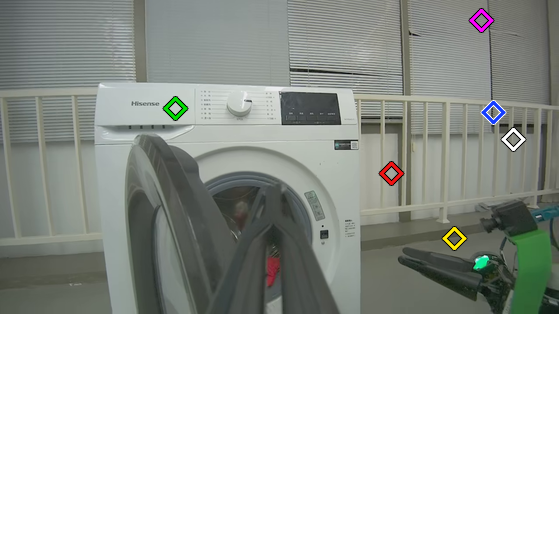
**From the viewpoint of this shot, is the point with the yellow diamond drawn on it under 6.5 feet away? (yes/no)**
yes

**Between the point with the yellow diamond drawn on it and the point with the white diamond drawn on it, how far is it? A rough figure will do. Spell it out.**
three feet

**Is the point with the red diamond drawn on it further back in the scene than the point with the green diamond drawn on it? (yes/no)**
yes

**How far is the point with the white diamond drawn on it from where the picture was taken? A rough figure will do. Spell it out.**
five feet

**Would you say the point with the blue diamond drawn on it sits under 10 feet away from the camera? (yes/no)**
yes

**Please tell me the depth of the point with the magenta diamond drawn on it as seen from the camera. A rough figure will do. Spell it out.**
four feet

